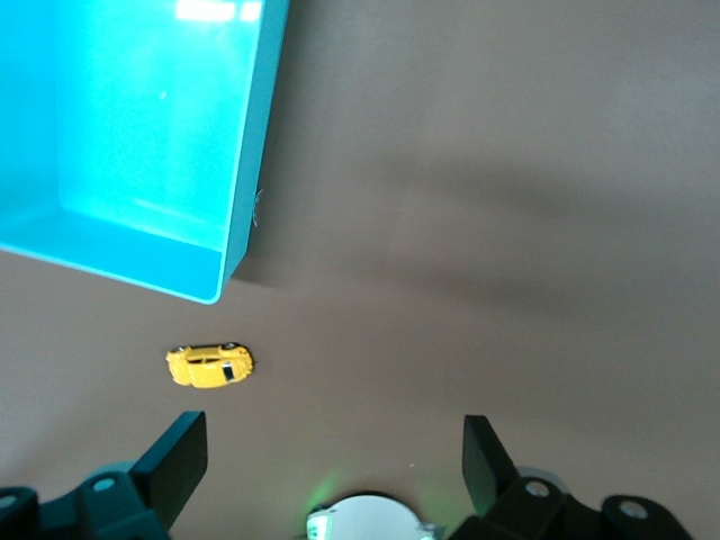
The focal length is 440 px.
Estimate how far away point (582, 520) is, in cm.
10.1
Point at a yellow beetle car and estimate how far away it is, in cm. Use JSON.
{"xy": [200, 366], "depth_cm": 52.6}
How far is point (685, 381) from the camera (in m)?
0.516
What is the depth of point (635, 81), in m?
0.402
